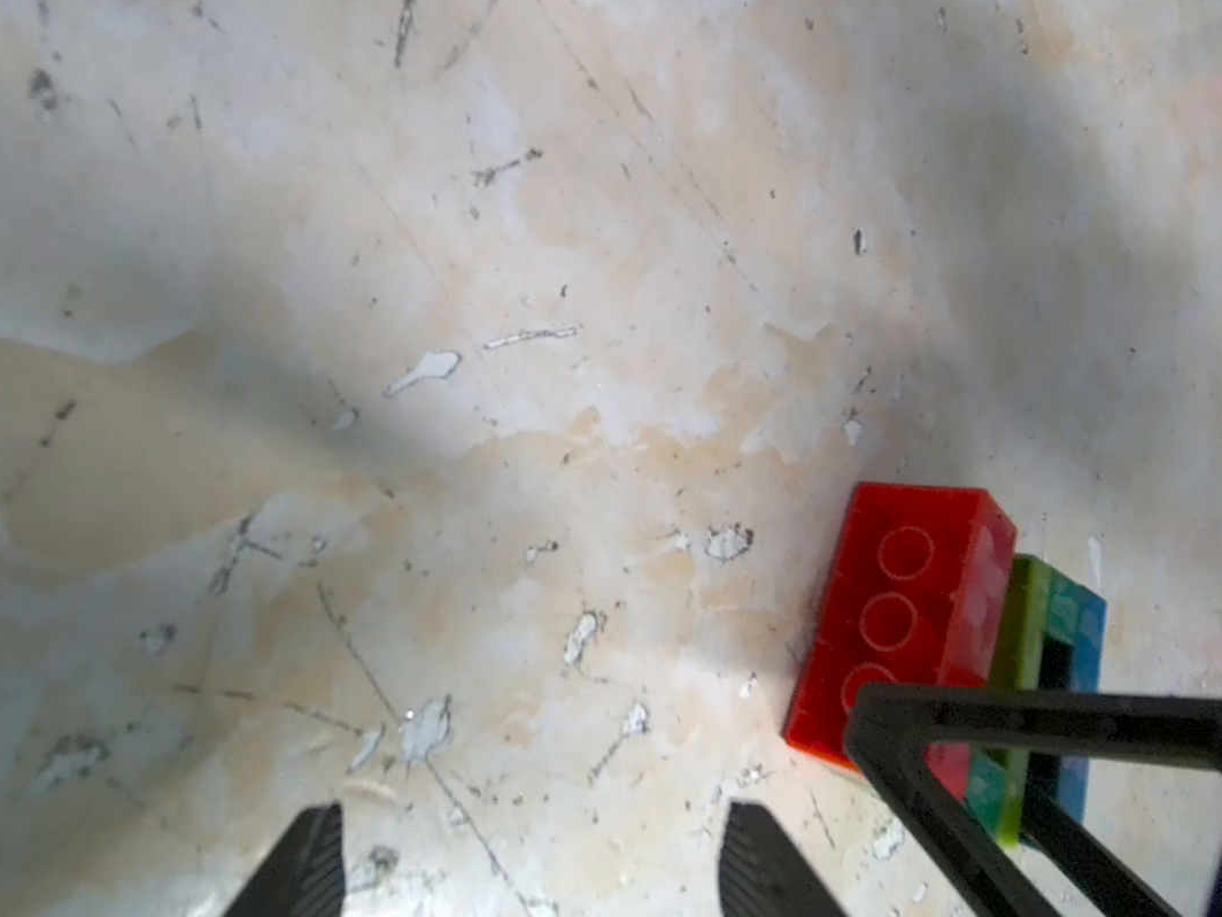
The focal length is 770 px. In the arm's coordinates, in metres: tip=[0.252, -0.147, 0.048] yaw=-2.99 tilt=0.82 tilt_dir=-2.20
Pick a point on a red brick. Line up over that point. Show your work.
Red brick: at (900, 623)
Going straight down, the gripper lands at: (406, 756)
Offset right in the image ~ 0.112 m
Offset up in the image ~ 0.010 m
Image right, in the arm's axes = (cos(yaw), sin(yaw)) = (cos(-2.99), sin(-2.99)) = (-0.989, -0.151)
Image up, in the arm's axes = (-sin(yaw), cos(yaw)) = (0.151, -0.989)
Move = offset right * image right + offset up * image up = 0.112 * (-0.989, -0.151) + 0.010 * (0.151, -0.989) = (-0.109, -0.027) m
Target = tip + move = (0.252, -0.147) + (-0.109, -0.027) = (0.143, -0.174) m
Distance to move = sqrt((-0.109)**2 + (-0.027)**2) = 0.112 m
Already lined up (within 0.02 m)? 0.112 >= 0.02, so no
